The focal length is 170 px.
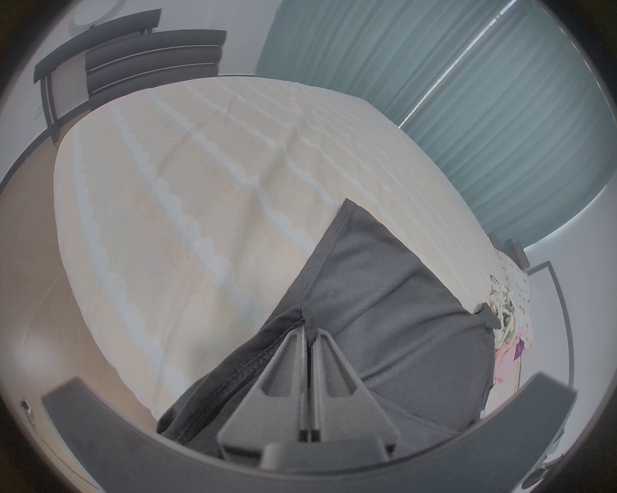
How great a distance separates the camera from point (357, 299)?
146mm

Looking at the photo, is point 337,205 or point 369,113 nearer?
point 337,205

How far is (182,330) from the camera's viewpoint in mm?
89

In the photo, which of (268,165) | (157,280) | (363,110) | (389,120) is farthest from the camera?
(389,120)

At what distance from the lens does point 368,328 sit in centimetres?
13.5

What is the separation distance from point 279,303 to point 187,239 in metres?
0.091

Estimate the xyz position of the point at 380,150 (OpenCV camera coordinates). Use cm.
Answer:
(20.4, -27.1, 40.4)

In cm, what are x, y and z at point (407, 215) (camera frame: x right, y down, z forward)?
(19.3, -6.0, 29.0)

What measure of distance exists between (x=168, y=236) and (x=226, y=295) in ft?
0.222

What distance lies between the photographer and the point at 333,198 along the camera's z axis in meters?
0.213

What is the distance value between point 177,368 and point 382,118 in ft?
3.862

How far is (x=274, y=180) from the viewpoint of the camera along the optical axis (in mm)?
184

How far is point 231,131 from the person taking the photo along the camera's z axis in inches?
7.62

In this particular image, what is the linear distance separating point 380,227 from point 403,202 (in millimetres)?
165

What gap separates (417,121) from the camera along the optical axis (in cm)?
99.3

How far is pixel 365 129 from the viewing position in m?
0.444

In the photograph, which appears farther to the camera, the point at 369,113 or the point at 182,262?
the point at 369,113

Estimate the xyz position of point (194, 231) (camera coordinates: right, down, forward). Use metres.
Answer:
(-0.093, -0.012, 0.122)

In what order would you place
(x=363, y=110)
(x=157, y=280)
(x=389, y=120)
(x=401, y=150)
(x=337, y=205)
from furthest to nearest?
(x=389, y=120), (x=363, y=110), (x=401, y=150), (x=337, y=205), (x=157, y=280)

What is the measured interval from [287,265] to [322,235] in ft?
0.178

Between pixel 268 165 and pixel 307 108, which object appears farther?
pixel 307 108

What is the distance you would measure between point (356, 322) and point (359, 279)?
0.042m

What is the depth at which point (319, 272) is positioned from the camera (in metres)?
0.151
